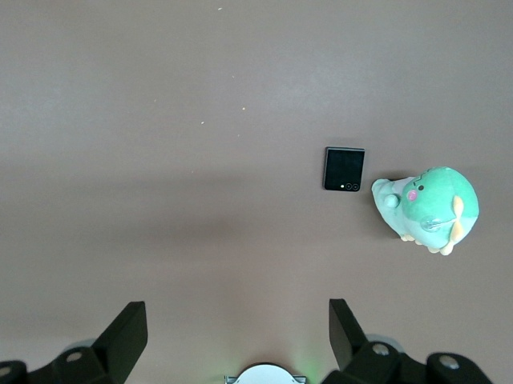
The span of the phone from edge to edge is 7 cm.
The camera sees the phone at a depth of 59 cm.
